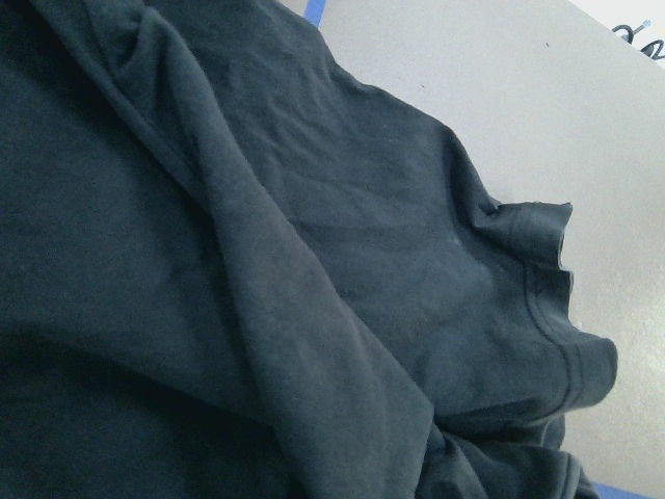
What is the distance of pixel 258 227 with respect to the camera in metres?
0.161

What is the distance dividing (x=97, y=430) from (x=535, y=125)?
320 mm

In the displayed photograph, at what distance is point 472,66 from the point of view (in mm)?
328

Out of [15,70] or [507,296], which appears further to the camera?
[507,296]

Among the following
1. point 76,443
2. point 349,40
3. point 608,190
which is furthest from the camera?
point 608,190

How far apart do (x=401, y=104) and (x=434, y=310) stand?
123 mm

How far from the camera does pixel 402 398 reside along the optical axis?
162 mm

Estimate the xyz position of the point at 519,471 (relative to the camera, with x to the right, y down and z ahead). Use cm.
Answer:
(7.2, 8.7, 18.6)

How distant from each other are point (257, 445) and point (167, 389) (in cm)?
3.3

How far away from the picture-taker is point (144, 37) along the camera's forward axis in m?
0.176

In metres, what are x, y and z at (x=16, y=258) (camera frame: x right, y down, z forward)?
(-0.095, 0.003, 0.143)

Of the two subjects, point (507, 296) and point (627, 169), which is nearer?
point (507, 296)

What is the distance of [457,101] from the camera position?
0.307 m

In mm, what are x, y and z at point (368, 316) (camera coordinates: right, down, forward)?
(14, 28, 196)

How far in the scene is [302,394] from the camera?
0.467 ft

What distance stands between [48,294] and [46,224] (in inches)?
0.91

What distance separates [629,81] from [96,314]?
18.48 inches

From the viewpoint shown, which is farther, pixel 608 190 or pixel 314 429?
pixel 608 190

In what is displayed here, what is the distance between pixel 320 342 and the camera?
152mm

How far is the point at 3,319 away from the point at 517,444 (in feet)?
0.615

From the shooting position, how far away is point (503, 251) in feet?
0.828

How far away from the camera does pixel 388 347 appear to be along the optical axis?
19.2 cm

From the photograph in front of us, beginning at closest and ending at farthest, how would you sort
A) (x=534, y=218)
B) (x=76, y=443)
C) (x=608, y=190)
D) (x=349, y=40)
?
(x=76, y=443) < (x=534, y=218) < (x=349, y=40) < (x=608, y=190)
